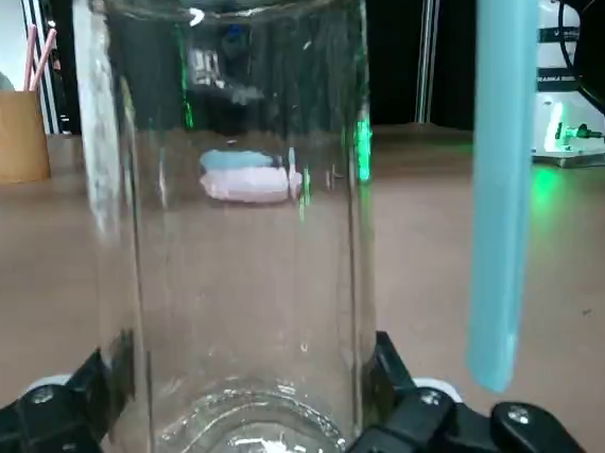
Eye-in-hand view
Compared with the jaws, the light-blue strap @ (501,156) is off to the right.
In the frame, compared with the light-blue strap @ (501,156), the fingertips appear lower.
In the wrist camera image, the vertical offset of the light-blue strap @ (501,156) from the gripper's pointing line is 2.7 inches up.
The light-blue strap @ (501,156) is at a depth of 3.3 inches.
